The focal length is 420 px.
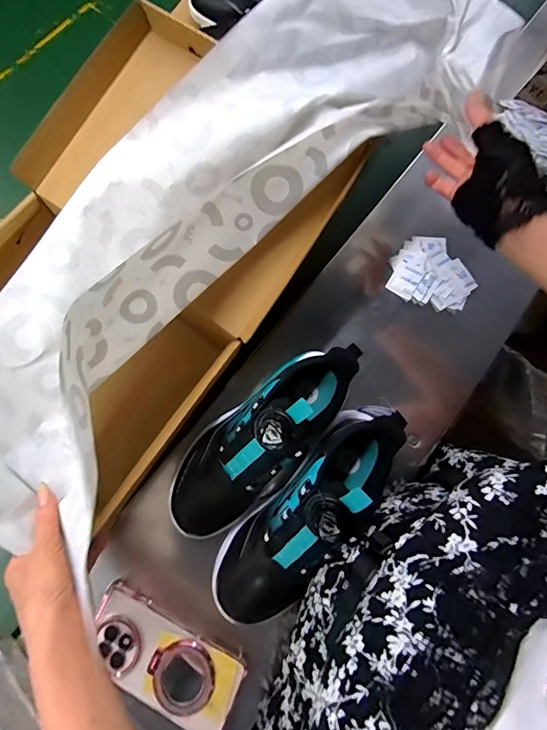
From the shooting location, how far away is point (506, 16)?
15.18 inches

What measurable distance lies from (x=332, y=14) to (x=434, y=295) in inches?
13.52

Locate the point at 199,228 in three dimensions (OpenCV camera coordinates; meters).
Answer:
(-0.072, -0.134, 0.380)

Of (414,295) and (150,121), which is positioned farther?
(414,295)

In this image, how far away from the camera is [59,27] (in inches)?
23.00

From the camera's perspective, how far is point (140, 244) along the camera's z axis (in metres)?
0.40

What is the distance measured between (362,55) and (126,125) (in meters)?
0.28

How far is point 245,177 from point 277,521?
327 mm

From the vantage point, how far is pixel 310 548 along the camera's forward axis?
424 mm

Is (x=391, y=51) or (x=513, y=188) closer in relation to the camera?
(x=513, y=188)

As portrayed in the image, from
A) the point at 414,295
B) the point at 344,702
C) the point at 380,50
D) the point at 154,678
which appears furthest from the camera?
the point at 414,295

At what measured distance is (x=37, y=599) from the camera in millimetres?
343

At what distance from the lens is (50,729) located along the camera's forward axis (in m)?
0.31

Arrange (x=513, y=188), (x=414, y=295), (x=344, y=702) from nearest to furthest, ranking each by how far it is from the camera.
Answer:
(x=344, y=702), (x=513, y=188), (x=414, y=295)

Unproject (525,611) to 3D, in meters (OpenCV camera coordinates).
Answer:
(0.110, 0.105, 0.215)

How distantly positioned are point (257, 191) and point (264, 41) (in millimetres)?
151

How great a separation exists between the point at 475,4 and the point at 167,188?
0.38 metres

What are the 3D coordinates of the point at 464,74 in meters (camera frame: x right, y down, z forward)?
(0.189, -0.291, 0.392)

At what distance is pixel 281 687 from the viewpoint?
443 mm

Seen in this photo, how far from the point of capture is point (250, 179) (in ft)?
1.20

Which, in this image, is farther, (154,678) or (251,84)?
(154,678)

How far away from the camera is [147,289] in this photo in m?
0.39

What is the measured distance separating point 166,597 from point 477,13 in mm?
791
